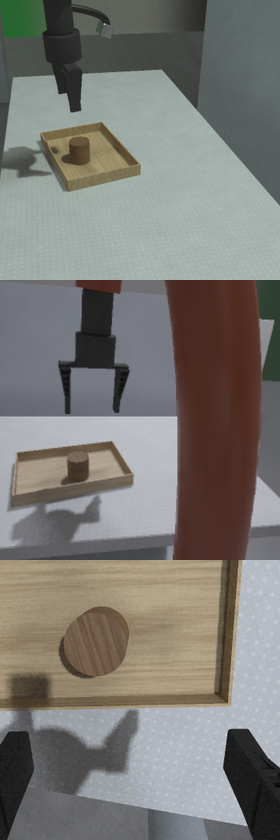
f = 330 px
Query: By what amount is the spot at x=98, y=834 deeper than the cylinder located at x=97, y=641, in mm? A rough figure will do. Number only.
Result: 1138
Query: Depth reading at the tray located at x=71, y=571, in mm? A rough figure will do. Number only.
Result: 267
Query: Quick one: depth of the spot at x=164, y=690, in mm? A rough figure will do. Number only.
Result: 303
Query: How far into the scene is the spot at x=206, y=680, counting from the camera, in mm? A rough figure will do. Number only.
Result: 300
